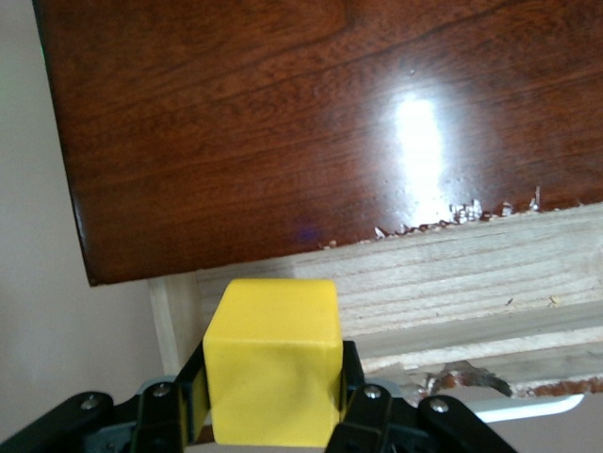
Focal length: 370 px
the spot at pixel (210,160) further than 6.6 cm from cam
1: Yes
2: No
1
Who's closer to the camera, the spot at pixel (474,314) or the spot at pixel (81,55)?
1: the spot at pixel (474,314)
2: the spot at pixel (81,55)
2
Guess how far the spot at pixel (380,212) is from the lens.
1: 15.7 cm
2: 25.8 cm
1
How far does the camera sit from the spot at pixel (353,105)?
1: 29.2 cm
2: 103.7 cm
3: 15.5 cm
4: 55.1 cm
3
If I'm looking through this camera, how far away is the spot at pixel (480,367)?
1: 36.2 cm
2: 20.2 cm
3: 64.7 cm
2
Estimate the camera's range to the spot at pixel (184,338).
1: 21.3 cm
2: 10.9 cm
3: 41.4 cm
1
